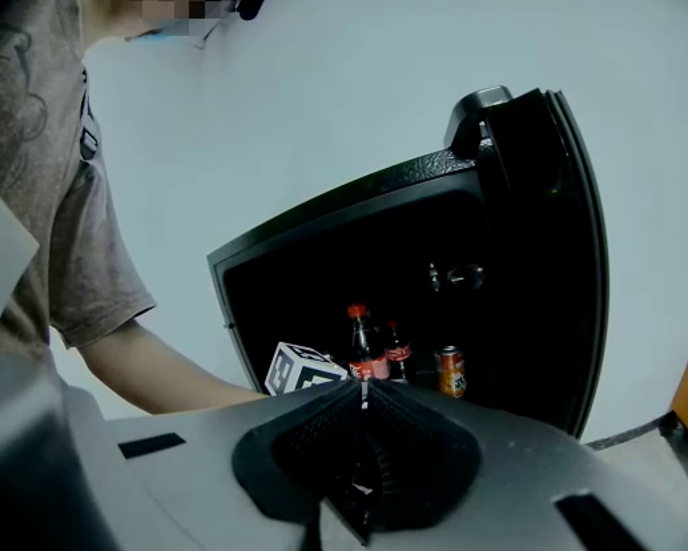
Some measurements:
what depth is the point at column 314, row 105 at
57.4cm or so.
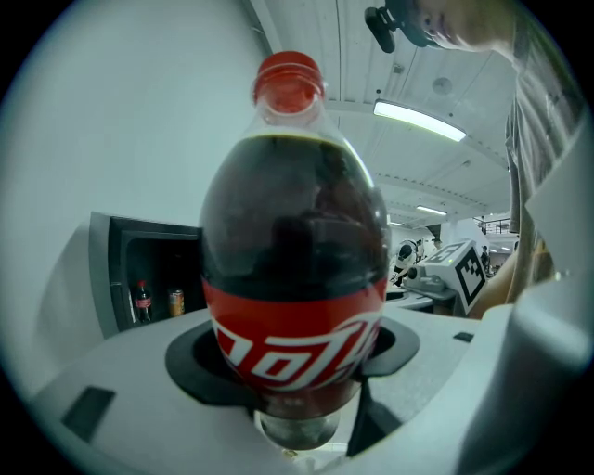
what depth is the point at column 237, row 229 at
5.2cm or so.
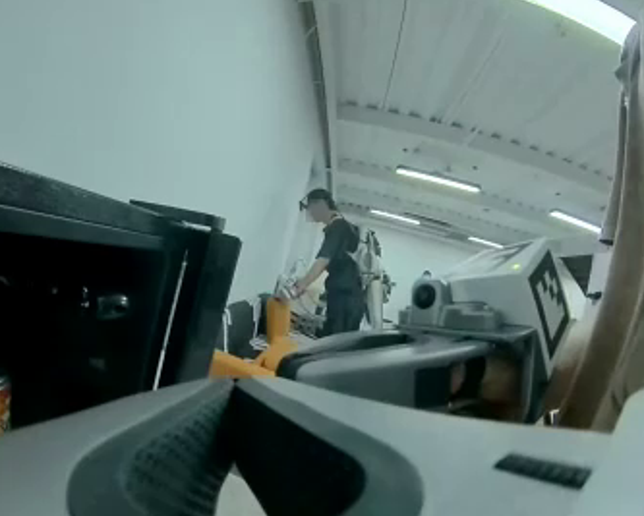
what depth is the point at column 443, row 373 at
14.3cm or so.
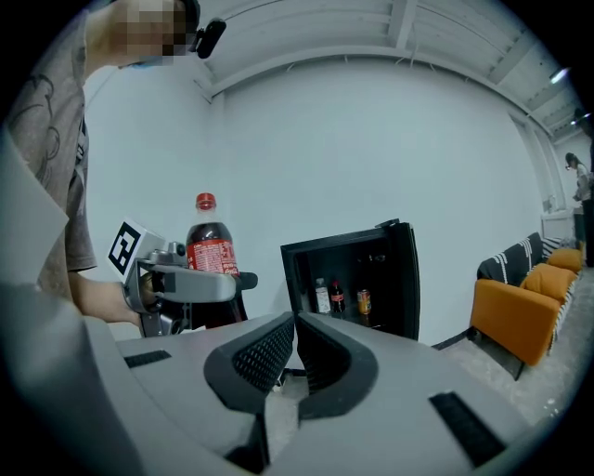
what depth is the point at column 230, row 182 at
91.1cm or so.
